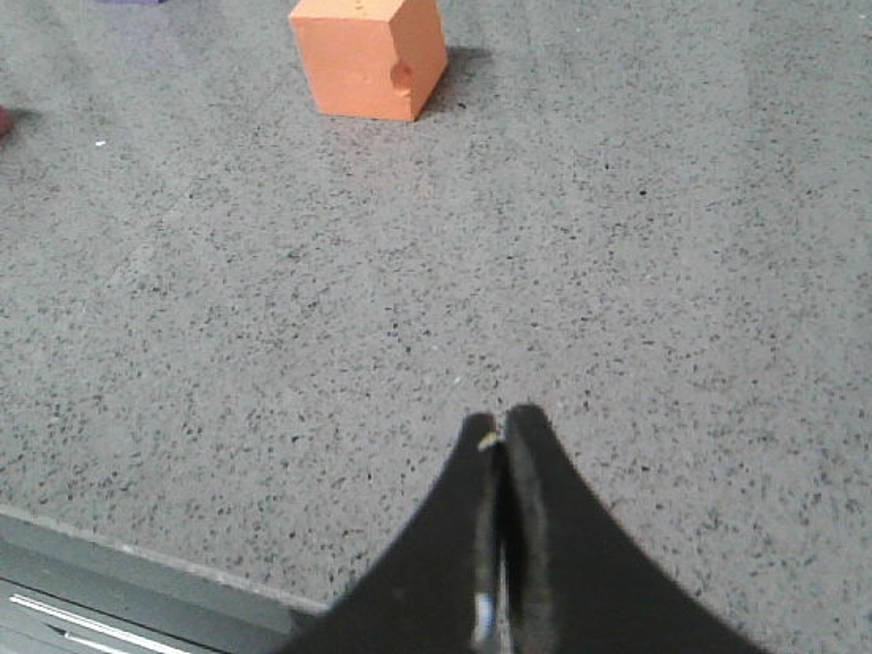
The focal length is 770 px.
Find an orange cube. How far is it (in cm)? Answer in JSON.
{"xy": [367, 26], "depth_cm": 39.0}
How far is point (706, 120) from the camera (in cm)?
37.9
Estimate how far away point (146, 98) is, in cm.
48.2
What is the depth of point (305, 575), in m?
0.246
